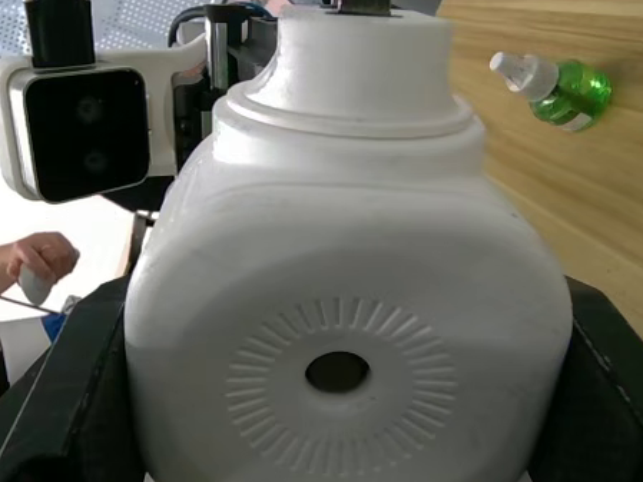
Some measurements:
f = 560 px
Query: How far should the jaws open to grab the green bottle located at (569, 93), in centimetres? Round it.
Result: About 4 centimetres.
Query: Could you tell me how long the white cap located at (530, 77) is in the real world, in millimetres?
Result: Around 47 millimetres, longest side.
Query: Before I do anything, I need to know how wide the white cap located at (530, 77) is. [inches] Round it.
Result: Something like 1 inch.
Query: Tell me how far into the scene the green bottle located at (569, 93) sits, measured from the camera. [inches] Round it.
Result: It's 15 inches away.
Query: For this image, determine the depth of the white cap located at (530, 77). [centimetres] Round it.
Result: Maybe 38 centimetres.
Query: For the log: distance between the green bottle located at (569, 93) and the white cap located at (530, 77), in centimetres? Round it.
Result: roughly 3 centimetres
